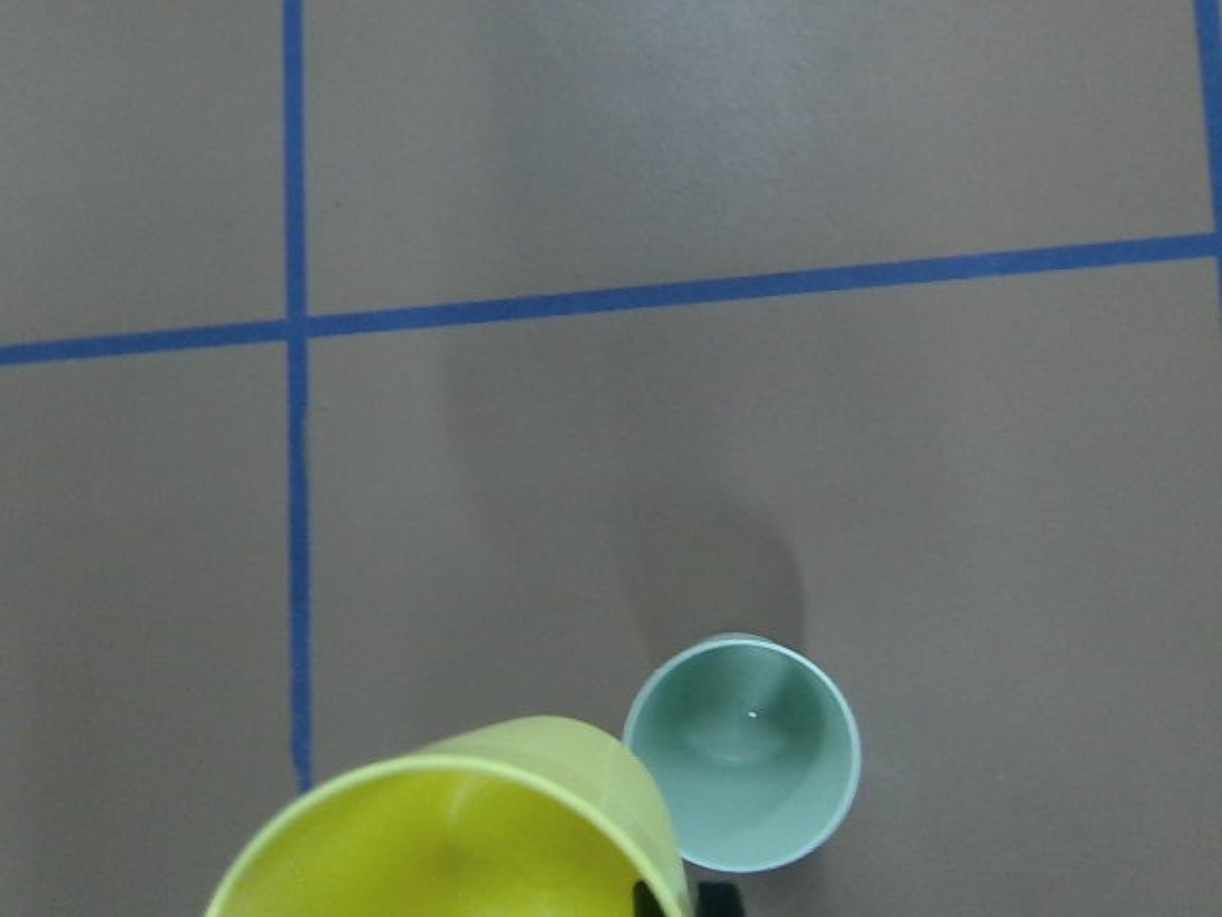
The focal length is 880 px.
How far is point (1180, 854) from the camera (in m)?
0.35
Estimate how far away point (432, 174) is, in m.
0.40
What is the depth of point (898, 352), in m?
0.38
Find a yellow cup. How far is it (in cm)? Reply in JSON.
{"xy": [520, 816], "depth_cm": 21.1}
